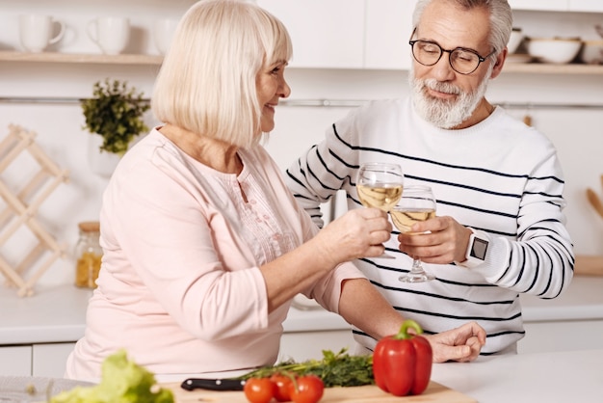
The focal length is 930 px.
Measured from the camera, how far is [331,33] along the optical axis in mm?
2738

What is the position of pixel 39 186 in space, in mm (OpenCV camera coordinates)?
(-818, -47, 2895)

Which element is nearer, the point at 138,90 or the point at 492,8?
the point at 492,8

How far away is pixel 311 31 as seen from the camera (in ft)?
8.94

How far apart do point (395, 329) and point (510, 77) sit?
66.1 inches

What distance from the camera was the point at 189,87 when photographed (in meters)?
1.54

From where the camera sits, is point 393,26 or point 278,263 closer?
point 278,263

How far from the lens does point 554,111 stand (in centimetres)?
326

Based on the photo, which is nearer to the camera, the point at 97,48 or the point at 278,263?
the point at 278,263

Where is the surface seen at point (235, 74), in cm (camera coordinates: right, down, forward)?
(-11, -21, 155)

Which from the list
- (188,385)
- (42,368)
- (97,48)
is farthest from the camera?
(97,48)

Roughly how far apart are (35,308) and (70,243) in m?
0.39

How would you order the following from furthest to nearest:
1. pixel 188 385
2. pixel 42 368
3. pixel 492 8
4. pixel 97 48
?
1. pixel 97 48
2. pixel 42 368
3. pixel 492 8
4. pixel 188 385

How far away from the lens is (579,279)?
313cm

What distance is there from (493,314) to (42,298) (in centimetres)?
137

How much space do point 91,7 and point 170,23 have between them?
0.28 m

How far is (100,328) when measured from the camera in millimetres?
1590

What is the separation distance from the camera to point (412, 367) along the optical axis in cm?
141

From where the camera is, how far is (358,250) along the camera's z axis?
152cm

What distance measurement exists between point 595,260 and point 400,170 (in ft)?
5.80

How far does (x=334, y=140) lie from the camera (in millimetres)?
2131

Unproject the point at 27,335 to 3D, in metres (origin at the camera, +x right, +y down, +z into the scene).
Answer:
(-0.70, 0.35, 2.38)

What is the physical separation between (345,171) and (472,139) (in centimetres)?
30
